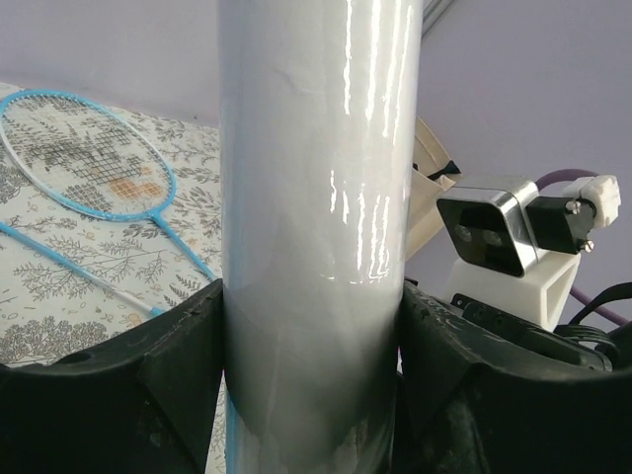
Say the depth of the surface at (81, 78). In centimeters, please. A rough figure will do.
57
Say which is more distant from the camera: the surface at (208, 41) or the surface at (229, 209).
surface at (208, 41)
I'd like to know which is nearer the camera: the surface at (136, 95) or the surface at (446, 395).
surface at (446, 395)
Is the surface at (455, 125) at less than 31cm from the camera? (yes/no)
No.
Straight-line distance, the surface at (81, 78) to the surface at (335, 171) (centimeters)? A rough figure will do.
64
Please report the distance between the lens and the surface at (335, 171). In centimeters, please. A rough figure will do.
10
